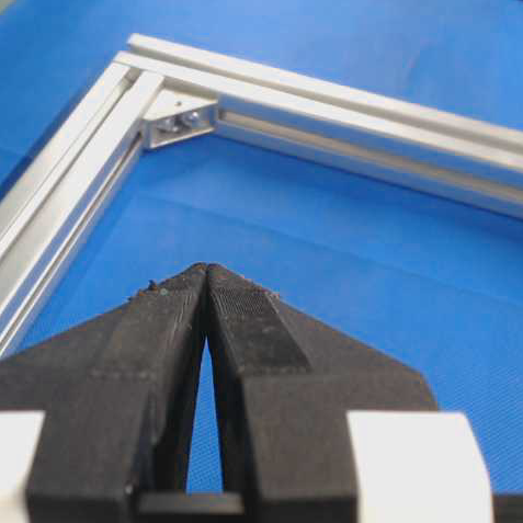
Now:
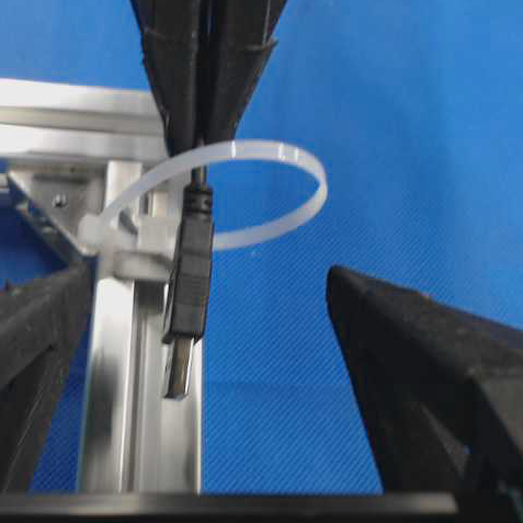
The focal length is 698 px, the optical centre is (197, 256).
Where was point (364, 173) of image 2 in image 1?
out of view
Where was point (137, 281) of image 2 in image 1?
out of view
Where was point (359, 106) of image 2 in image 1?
out of view
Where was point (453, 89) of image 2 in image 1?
out of view
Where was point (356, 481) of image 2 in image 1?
out of view
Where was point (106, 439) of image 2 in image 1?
out of view
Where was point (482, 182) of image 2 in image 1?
out of view
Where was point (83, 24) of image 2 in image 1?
out of view
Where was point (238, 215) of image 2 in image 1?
out of view
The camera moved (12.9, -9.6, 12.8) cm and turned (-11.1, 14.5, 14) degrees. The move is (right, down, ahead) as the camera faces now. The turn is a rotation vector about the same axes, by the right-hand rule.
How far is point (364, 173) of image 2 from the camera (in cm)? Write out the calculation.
In image 1: out of view, so can't triangulate
Estimated depth ≈ 25.6 cm
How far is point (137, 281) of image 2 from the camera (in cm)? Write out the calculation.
In image 1: out of view, so can't triangulate
Estimated depth ≈ 19.3 cm
